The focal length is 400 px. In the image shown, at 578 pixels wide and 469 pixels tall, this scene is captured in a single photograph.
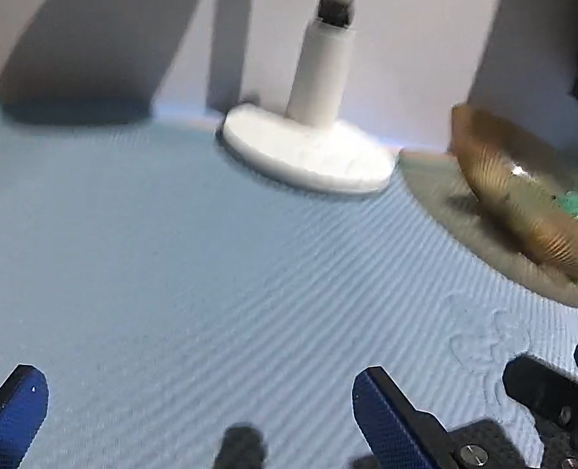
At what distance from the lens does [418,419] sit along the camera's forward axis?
0.278 feet

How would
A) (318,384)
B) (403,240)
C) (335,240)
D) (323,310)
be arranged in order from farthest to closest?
(403,240), (335,240), (323,310), (318,384)

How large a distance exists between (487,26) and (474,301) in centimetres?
36.3

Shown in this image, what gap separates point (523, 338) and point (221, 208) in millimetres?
224

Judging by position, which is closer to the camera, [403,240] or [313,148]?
[403,240]

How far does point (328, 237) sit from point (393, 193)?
0.111m

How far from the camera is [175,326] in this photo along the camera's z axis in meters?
0.171

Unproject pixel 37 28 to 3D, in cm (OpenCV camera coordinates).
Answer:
(-24.1, -21.9, 31.0)

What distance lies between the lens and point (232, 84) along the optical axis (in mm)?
405

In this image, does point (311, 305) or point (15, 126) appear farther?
point (15, 126)

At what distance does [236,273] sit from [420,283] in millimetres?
121

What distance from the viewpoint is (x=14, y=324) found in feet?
0.467

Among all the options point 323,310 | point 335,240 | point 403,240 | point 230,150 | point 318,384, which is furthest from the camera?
point 230,150

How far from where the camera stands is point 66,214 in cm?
20.8

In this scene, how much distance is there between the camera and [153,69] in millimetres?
374

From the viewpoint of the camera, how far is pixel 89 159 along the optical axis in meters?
0.259

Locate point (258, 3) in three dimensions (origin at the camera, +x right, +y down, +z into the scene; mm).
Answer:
(-19, -233, 357)

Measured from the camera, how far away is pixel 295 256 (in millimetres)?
235

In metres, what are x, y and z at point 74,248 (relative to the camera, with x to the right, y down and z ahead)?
(-0.112, 0.007, 0.189)

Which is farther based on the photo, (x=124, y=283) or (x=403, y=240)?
(x=403, y=240)

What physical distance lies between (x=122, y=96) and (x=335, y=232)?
0.277 metres

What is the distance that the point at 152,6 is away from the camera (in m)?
0.334

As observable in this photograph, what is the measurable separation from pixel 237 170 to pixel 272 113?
112mm
